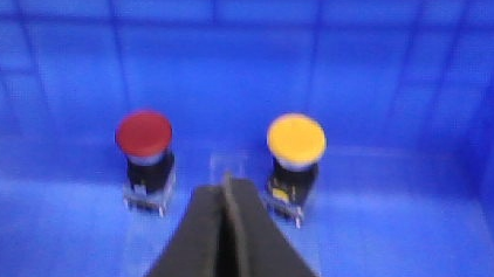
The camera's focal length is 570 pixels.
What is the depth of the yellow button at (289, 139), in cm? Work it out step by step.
Physical size: about 3.8 cm
Edge pixels: (267, 139), (324, 139)
Apparent size = 324 - 267 = 57 px
Distance from the camera = focal length * physical size / apparent size = 570 * 3.8 / 57 = 38.0 cm
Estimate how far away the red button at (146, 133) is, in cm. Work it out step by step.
Physical size: about 3.7 cm
Edge pixels: (116, 133), (171, 133)
Apparent size = 171 - 116 = 55 px
Distance from the camera = focal length * physical size / apparent size = 570 * 3.7 / 55 = 38.3 cm
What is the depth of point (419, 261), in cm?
40.2
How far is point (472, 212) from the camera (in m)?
0.430
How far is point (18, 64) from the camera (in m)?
0.427
